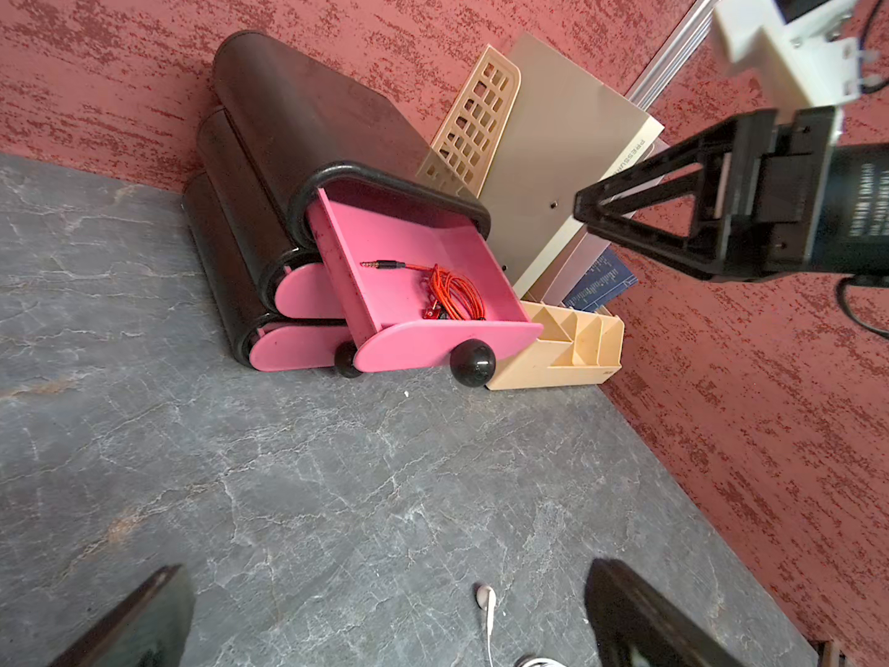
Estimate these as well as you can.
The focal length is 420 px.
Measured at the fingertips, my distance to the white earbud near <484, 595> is 27 centimetres.
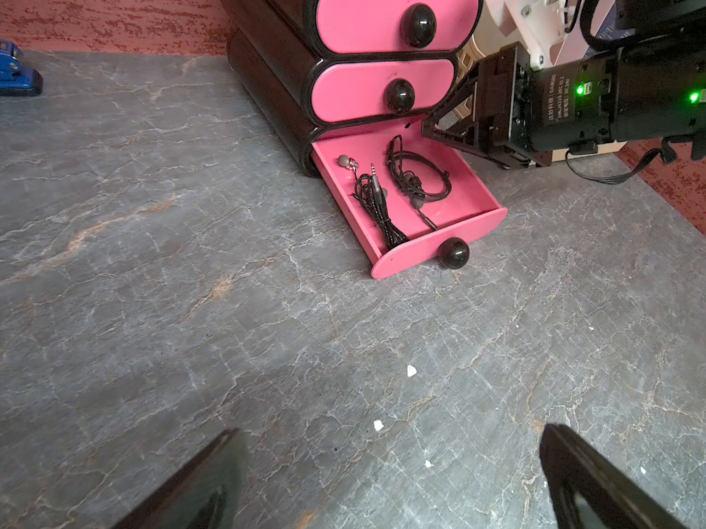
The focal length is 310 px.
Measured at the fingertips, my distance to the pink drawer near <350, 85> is 28 centimetres.
